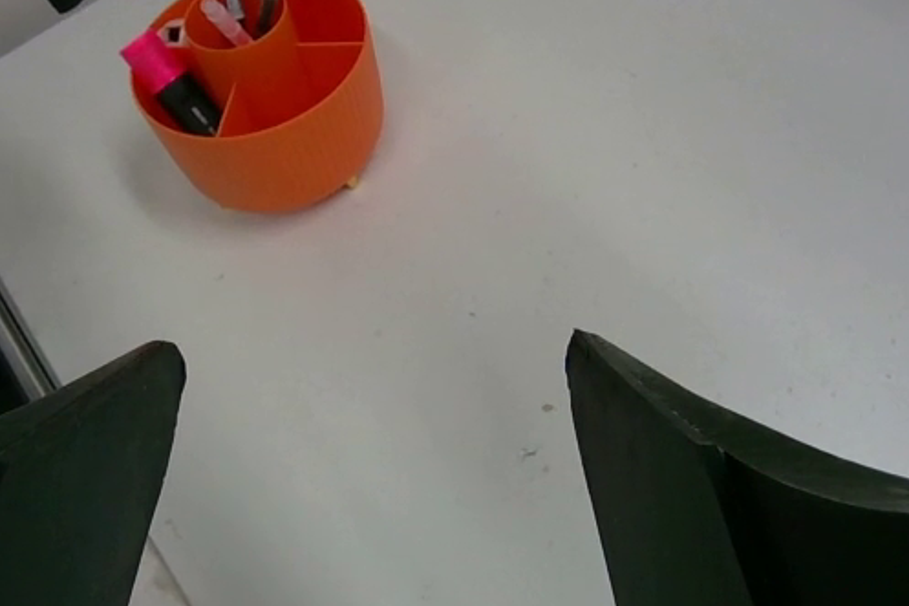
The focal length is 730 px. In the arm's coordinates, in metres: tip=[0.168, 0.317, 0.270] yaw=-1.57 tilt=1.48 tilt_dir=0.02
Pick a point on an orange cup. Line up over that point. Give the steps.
Orange cup: pixel (299, 90)
Going straight down, the gripper lands at: (464, 584)
Gap right in the image ~ -0.080 m
Gap up in the image ~ 0.264 m
Image right, in the arm's axes = (cos(yaw), sin(yaw)) = (cos(-1.57), sin(-1.57)) = (0.001, -1.000)
Image up, in the arm's axes = (-sin(yaw), cos(yaw)) = (1.000, 0.001)
Move = gap right * image right + gap up * image up = -0.080 * (0.001, -1.000) + 0.264 * (1.000, 0.001) = (0.264, 0.080) m
Target = tip + move = (0.168, 0.317) + (0.264, 0.080) = (0.432, 0.397) m
Length of the move = sqrt(0.264**2 + 0.080**2) = 0.276 m
Already lined up (within 0.02 m)? 0.276 >= 0.02, so no
